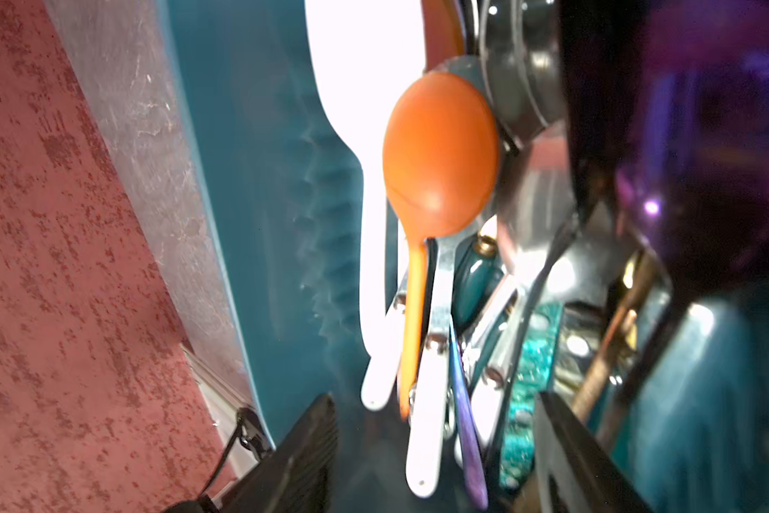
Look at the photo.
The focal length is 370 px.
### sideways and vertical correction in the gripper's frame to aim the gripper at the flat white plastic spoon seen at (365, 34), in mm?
left: 22 mm, then up: 82 mm

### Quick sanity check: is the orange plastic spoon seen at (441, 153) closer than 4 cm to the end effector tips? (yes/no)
no

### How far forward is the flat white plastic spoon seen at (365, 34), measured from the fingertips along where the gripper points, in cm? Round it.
about 6 cm

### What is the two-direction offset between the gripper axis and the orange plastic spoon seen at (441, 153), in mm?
right: 1 mm, then up: 56 mm

